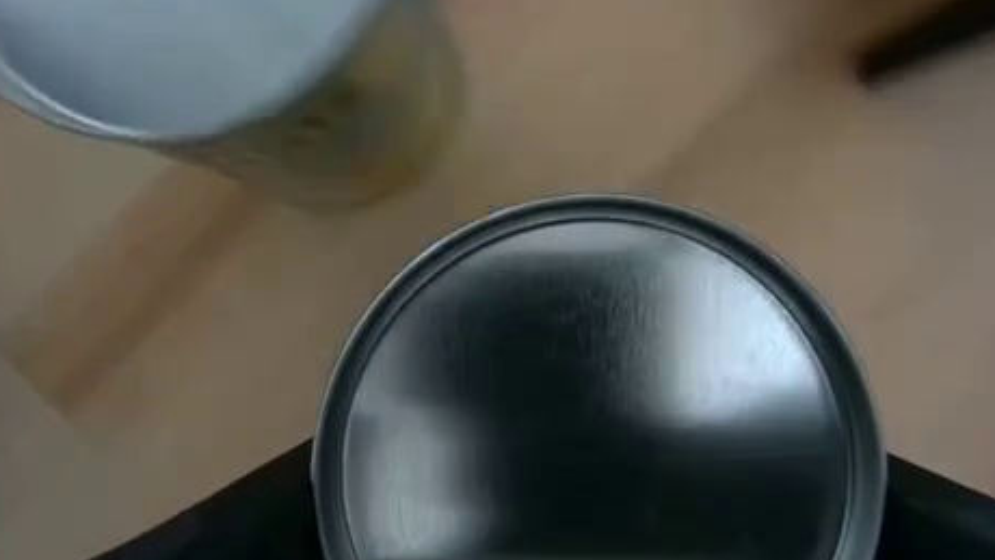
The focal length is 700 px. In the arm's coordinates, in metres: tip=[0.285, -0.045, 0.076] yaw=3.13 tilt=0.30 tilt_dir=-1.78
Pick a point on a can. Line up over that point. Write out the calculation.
Can: pixel (602, 459)
Where the gripper would land: (593, 461)
Offset right in the picture ≈ -0.004 m
Offset up in the picture ≈ 0.008 m
Picture right, in the arm's axes = (cos(yaw), sin(yaw)) = (cos(3.13), sin(3.13)) = (-1.000, 0.012)
Picture up, in the arm's axes = (-sin(yaw), cos(yaw)) = (-0.012, -1.000)
Move = offset right × picture right + offset up × picture up = -0.004 × (-1.000, 0.012) + 0.008 × (-0.012, -1.000) = (0.004, -0.008) m
Goal = tip + move = (0.285, -0.045) + (0.004, -0.008) = (0.289, -0.053) m
Length of the move = √(0.004² + (-0.008)²) = 0.009 m
Lined up already (within 0.02 m)? 0.009 < 0.02, so yes
